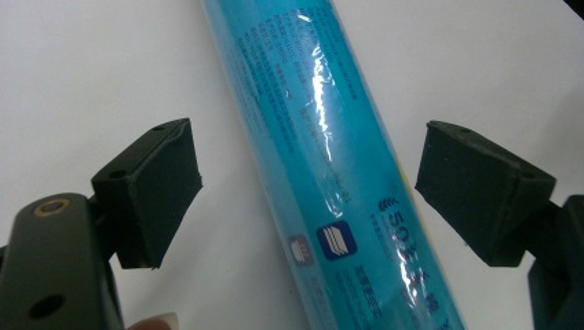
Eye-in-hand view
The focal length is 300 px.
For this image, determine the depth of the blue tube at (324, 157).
About 4.1 inches.

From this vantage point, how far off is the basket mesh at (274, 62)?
This photo doesn't show any basket mesh.

